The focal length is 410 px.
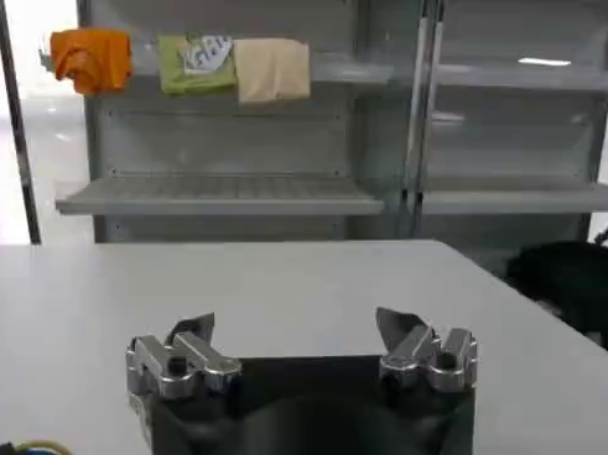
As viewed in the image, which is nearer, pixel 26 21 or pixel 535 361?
pixel 535 361

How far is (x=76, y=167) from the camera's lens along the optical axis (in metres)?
1.600

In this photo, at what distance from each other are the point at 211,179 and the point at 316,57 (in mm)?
513

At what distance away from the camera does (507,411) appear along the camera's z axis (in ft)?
0.941

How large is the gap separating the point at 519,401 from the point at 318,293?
217mm

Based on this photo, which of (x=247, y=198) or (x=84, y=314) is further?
(x=247, y=198)

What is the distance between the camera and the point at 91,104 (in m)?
1.354

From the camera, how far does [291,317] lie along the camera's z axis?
40.2 centimetres

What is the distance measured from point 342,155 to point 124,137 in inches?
30.42

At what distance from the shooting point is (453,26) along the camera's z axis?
1468mm

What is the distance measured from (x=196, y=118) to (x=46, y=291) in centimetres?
108.6

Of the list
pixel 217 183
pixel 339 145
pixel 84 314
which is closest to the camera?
pixel 84 314

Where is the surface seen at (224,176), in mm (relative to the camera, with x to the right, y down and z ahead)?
(-281, -180, 1442)

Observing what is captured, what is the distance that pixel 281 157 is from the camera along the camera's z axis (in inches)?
58.79

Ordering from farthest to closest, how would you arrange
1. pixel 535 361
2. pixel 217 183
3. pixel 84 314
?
pixel 217 183, pixel 84 314, pixel 535 361

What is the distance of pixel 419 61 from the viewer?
39.05 inches

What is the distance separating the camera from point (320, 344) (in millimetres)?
358

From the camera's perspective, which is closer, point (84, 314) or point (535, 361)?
point (535, 361)

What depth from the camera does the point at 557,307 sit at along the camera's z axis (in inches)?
50.82

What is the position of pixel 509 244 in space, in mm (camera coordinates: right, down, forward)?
(826, 68, 1675)

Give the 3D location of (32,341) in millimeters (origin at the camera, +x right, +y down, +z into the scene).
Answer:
(-232, 98, 338)

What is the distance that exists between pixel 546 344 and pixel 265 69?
0.911 meters

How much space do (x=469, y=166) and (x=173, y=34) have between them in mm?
1173
